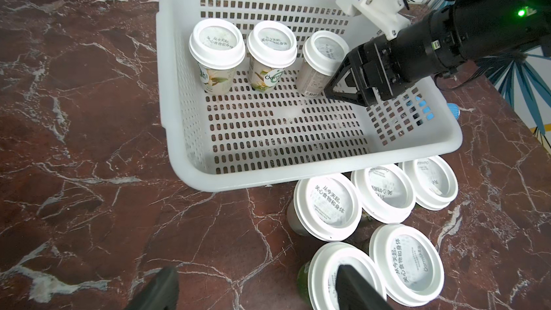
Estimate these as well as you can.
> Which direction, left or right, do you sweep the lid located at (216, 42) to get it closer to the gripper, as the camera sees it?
Right
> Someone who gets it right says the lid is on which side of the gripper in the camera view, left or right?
Left
